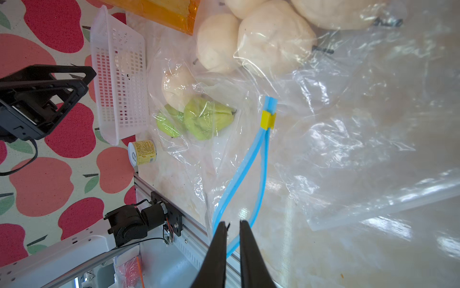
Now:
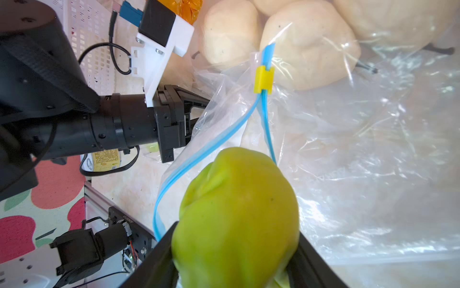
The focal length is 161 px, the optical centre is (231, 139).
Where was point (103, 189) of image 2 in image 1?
[146, 177]
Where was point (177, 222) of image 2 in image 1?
moved
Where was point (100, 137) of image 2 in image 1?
moved
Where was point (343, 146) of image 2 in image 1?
[319, 123]
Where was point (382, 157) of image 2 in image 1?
[352, 128]
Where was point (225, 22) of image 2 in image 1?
[210, 32]
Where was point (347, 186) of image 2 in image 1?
[325, 158]
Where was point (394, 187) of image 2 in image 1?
[364, 155]
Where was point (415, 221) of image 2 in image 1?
[384, 185]
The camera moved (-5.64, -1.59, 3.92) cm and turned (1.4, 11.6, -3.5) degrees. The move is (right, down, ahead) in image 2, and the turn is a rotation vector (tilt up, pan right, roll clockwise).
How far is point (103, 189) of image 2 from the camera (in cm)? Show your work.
Match in image 1: (146, 177)
Lens distortion: small
Without the rotation = (146, 177) rotated by (-1.4, -11.6, 3.5) degrees = (95, 180)
Parallax in y = 180 - 189 = -9 px, too small to triangulate
Depth ≈ 50.8 cm
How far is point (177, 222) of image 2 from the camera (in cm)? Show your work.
Match in image 1: it moved, so can't triangulate
Depth ≈ 9.1 cm
